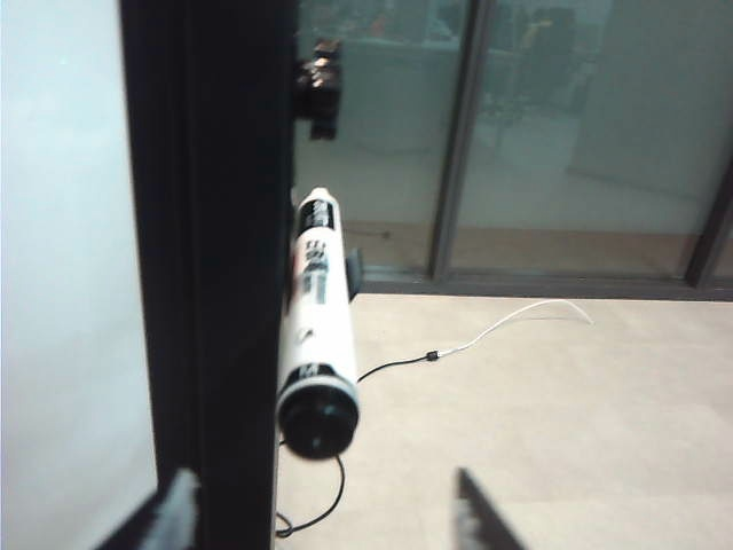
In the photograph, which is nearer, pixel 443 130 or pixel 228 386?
pixel 228 386

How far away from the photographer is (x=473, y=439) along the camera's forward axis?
1.309 m

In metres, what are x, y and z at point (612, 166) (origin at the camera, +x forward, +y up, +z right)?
(1.727, 0.352, 0.789)

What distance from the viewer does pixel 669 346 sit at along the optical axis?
5.767ft

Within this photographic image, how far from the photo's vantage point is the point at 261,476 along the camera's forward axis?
5.96 inches

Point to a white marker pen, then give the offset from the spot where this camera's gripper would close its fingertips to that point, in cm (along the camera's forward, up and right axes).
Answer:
(318, 332), offset (1.4, 2.5, -0.2)

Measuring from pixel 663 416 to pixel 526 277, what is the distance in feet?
2.076

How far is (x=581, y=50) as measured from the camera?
5.057ft

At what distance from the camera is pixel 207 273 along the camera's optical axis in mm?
122

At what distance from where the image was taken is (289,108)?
10.9cm

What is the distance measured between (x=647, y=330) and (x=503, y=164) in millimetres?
784

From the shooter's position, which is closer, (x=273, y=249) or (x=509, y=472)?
(x=273, y=249)

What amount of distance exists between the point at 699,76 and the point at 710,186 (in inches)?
15.41

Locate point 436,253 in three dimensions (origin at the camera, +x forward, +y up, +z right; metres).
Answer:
(1.800, 0.068, 0.221)

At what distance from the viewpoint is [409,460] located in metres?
1.230

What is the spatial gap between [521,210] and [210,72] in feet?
5.786

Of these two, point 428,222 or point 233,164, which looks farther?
point 428,222

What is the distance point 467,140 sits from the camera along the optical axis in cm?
161.5
